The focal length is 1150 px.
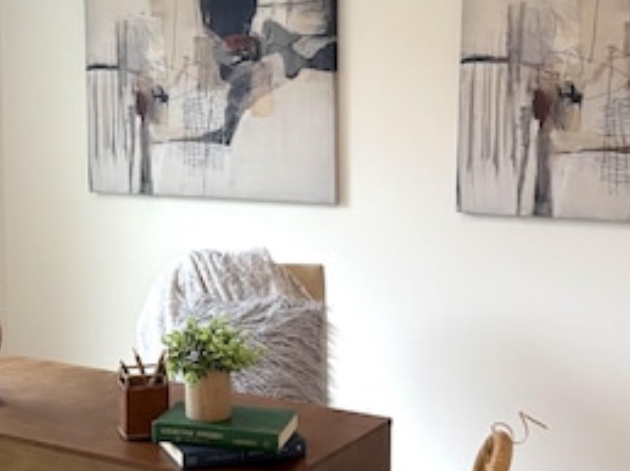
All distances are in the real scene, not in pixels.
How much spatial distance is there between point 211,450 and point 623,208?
5.71 ft

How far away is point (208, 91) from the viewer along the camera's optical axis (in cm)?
396

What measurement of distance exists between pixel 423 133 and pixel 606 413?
1.00m

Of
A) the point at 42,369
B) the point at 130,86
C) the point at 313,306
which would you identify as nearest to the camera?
the point at 42,369

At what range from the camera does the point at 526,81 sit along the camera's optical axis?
11.4ft

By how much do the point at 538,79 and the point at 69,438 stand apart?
1862 mm

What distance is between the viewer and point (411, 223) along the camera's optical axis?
3729mm

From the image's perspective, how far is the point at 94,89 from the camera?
419 cm

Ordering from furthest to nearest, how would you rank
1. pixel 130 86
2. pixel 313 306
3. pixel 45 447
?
1. pixel 130 86
2. pixel 313 306
3. pixel 45 447

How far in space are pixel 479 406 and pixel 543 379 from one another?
0.73ft

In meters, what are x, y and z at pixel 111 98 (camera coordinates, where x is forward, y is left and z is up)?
(4.16, 0.75, 0.50)

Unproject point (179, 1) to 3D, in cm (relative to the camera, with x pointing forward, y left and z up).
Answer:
(397, 47, 82)

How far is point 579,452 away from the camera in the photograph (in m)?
3.58

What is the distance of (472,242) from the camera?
3643 mm

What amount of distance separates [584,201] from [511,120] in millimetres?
316

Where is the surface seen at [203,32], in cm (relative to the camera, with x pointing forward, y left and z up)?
(393, 38, 70)

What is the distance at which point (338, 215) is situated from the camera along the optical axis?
385 centimetres

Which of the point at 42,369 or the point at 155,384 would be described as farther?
the point at 42,369

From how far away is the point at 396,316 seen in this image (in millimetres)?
3797

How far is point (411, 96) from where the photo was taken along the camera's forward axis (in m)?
3.67

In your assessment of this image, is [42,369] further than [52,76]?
No

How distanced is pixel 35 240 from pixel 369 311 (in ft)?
4.68
